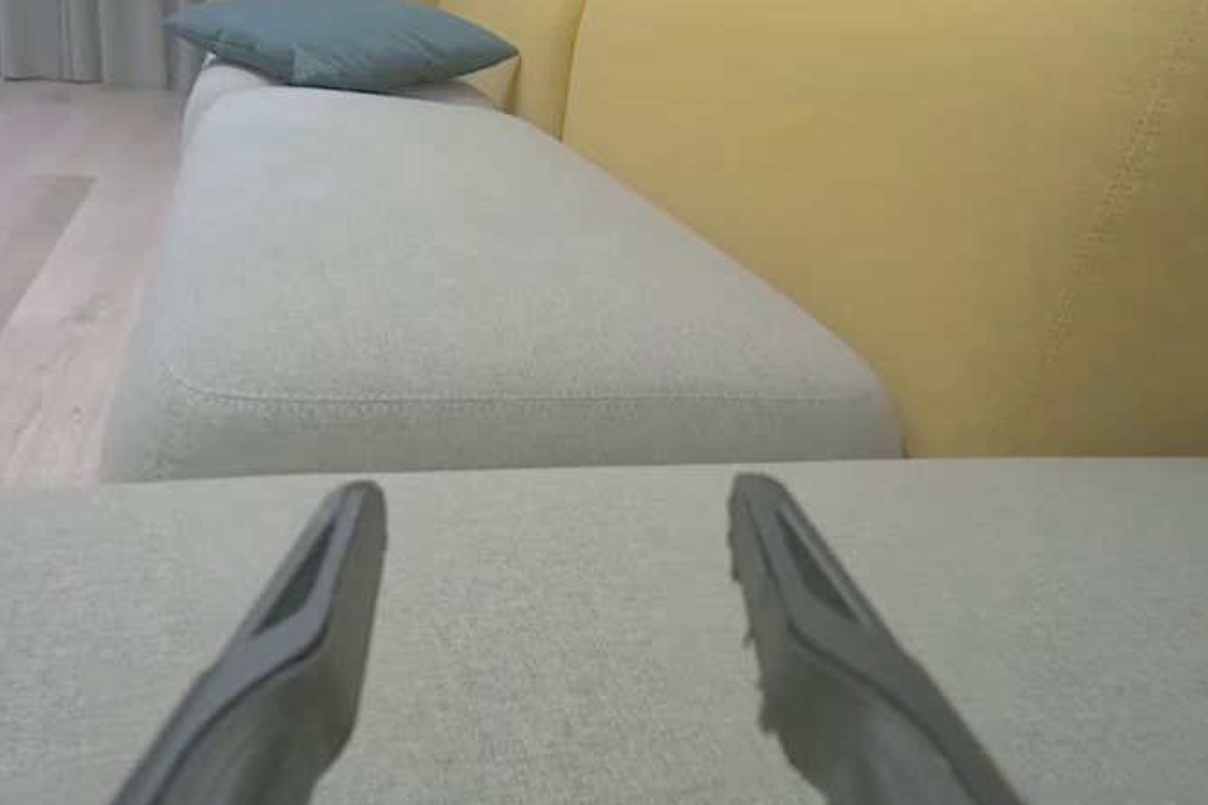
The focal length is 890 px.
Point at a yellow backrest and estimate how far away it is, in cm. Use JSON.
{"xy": [1038, 139], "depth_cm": 61.3}
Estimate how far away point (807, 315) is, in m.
0.85
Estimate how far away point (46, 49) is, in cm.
311.5
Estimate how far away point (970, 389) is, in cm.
67.7
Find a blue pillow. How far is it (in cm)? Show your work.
Position in the image: (320, 39)
Endpoints: (188, 40), (504, 40)
Span in the image = 504 - 188 = 316 px
Physical span: about 58.2 cm
Depth = focal length * physical span / span in the image = 890 * 58.2 / 316 = 163.9 cm
